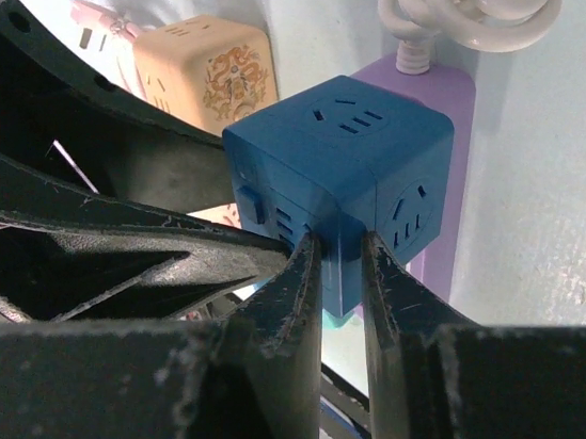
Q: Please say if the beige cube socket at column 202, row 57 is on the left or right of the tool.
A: Left
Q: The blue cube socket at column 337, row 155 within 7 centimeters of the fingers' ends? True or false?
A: True
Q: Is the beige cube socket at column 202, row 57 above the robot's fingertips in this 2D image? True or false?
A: True
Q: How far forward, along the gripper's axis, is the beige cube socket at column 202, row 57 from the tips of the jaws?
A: 0.114 meters
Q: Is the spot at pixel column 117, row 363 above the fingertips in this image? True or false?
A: False
